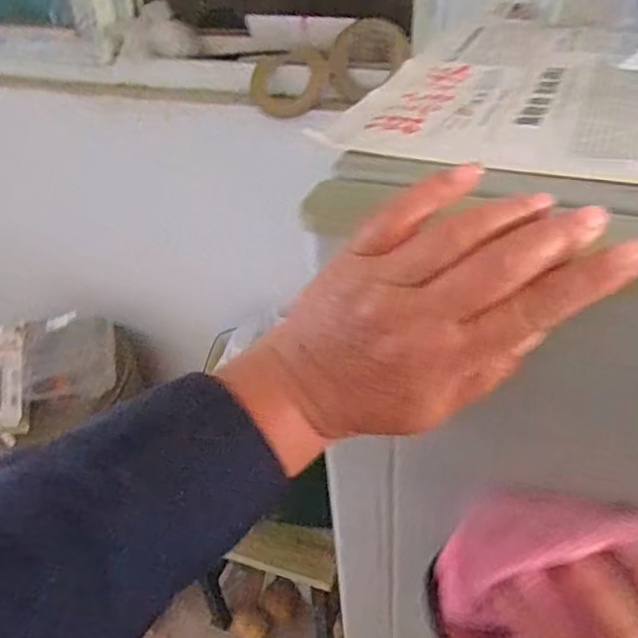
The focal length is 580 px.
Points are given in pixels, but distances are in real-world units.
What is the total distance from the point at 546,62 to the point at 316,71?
49.5 centimetres

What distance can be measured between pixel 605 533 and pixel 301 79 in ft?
2.58

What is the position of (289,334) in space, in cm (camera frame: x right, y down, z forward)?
(-1.3, 0.7, 27.0)

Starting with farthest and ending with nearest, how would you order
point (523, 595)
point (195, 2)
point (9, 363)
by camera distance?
point (9, 363), point (195, 2), point (523, 595)

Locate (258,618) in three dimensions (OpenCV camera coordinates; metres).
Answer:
(-0.149, 0.738, 1.451)

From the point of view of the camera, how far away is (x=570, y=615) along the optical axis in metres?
0.29

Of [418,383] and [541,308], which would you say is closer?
[541,308]

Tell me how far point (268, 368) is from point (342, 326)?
0.04 m

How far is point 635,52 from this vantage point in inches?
17.76

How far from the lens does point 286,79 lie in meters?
0.90

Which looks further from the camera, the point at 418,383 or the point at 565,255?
the point at 418,383

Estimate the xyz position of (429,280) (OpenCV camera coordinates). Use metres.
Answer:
(0.044, -0.015, 0.232)

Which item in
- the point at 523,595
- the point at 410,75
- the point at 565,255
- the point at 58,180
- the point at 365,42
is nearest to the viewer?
the point at 565,255

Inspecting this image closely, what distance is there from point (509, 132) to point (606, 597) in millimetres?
249

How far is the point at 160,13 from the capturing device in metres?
0.95

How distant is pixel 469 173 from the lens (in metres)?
0.24

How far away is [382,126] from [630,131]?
14.0 cm

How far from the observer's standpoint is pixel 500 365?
9.74 inches

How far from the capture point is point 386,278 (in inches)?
9.46

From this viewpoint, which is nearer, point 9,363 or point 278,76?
point 278,76

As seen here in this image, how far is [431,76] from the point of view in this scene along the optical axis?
1.443ft

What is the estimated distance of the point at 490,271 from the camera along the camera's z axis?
221 millimetres

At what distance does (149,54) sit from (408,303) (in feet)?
3.05
